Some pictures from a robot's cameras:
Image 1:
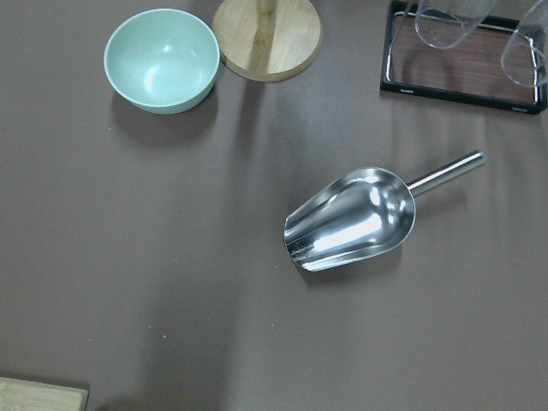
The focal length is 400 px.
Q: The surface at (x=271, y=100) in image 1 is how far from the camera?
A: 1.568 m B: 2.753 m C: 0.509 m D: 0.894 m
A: C
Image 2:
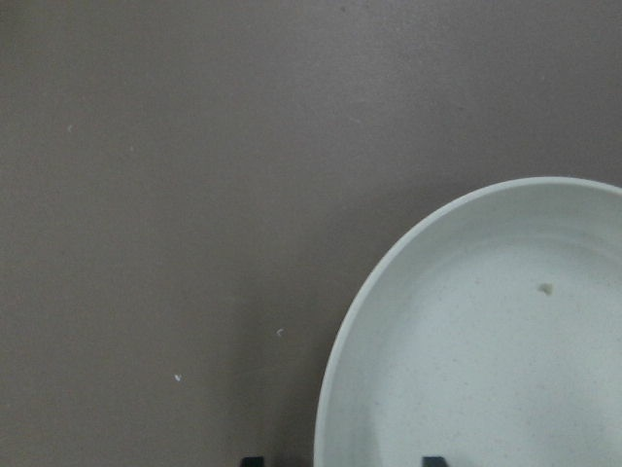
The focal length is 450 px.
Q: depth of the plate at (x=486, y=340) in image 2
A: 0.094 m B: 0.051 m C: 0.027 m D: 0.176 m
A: D
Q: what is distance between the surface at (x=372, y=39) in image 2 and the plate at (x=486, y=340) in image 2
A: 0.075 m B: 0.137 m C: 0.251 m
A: B
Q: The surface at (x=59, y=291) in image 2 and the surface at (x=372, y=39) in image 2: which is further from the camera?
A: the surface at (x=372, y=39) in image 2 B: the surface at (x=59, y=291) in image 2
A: A
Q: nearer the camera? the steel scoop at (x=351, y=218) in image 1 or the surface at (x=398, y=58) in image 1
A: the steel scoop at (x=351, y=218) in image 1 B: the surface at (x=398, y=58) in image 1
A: A
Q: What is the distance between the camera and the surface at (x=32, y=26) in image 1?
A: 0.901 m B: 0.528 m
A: B
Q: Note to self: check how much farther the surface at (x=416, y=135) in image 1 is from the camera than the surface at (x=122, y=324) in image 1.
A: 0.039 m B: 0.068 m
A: B
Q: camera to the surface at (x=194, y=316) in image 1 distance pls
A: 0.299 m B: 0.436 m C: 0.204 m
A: B
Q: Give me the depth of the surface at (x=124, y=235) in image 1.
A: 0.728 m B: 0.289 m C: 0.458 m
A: C
